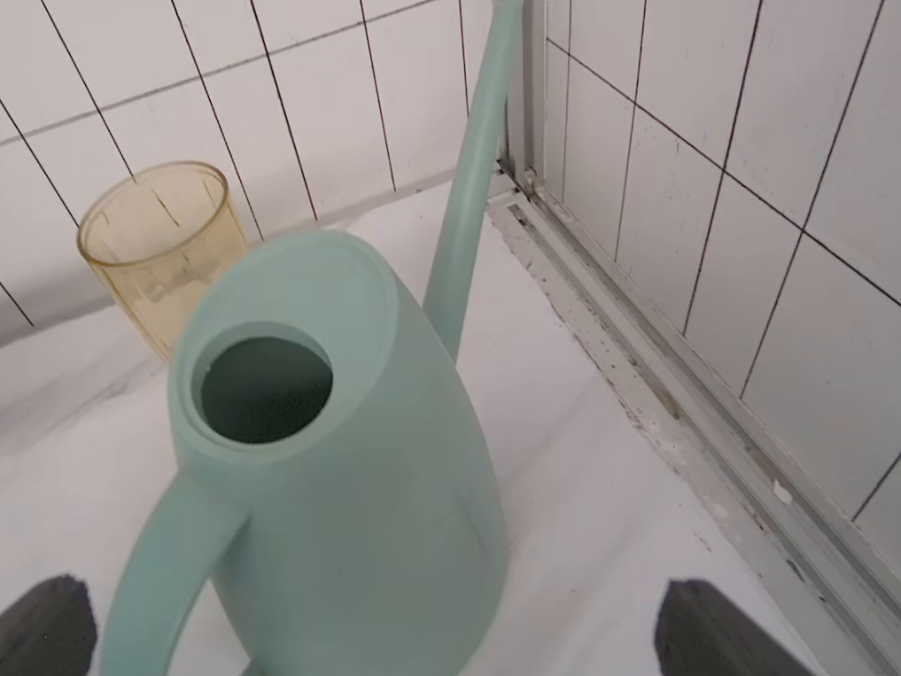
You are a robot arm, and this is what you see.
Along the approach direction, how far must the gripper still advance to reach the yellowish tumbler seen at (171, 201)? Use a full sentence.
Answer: Measured along the approach axis, the fingertips are short of the yellowish tumbler seen at (171, 201) by 27.3 cm.
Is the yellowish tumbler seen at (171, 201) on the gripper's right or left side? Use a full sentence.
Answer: The yellowish tumbler seen at (171, 201) lies to the gripper's left.
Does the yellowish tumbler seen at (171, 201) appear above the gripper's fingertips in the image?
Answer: Yes.
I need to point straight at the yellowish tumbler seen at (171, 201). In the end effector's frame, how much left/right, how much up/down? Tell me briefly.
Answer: Shift 12.8 cm left and 3.7 cm down.
